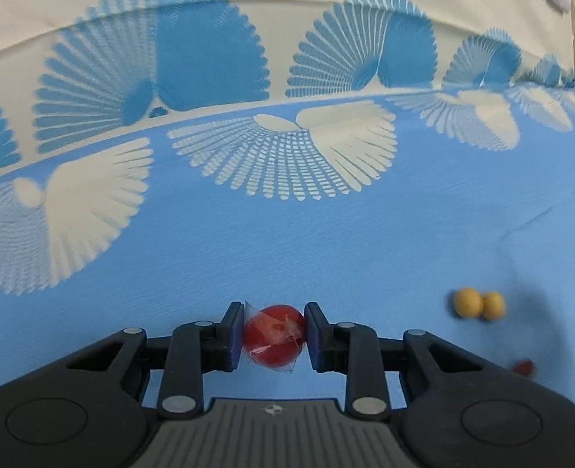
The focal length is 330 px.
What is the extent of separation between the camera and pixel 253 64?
0.336m

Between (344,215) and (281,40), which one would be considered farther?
(281,40)

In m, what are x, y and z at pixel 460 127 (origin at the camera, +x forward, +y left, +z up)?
(0.410, -0.256, 0.156)

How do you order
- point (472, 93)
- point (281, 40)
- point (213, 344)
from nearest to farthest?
point (213, 344) < point (281, 40) < point (472, 93)

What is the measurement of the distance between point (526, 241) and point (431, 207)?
0.429ft

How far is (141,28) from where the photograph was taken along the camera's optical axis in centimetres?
25.3

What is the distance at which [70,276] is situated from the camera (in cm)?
23.9

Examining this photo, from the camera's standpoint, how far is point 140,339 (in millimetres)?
88

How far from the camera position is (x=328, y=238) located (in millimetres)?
283

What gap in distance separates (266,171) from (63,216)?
0.216 metres

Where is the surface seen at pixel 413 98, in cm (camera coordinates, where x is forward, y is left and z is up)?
(43.7, -19.4, 20.5)

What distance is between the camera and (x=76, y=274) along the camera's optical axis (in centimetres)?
24.0

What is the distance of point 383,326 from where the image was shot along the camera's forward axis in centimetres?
23.9

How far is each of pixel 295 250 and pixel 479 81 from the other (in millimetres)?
545

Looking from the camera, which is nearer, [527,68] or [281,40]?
[281,40]

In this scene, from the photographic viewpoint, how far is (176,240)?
270mm

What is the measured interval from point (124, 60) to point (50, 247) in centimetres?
20.1

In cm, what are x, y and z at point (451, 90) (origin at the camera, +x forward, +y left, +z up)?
(47.2, -28.8, 24.6)

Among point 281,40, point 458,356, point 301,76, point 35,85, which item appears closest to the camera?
point 458,356

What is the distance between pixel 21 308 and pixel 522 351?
45.7 cm

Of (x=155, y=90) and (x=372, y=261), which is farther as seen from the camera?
(x=155, y=90)

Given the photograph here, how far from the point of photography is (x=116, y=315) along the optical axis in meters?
0.226

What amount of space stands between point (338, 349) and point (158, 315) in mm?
175
